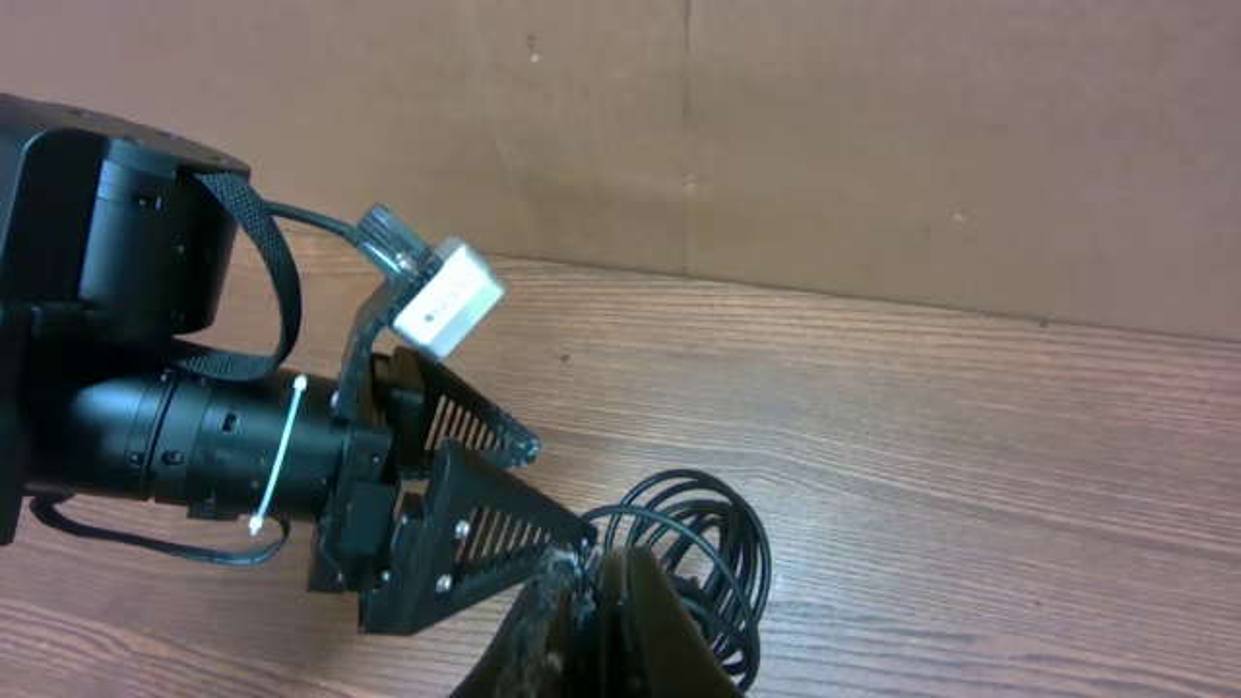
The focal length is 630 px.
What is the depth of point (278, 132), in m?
0.520
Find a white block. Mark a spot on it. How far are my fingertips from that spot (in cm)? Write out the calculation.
Where the fingertips would meet: pixel (613, 577), depth ≈ 9.5 cm
White block: pixel (445, 293), depth ≈ 23.2 cm
Ahead = object depth − fingertip depth = 23.2 − 9.5 = 13.7 cm
Right of the fingertips ≈ -6.2 cm
Down from the fingertips ≈ -5.4 cm
Straight-line distance = √(ahead² + right² + down²) = √(13.7² + (-6.2)² + (-5.4)²) = 16.0 cm
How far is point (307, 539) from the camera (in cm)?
49.8
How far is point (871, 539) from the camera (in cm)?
45.3
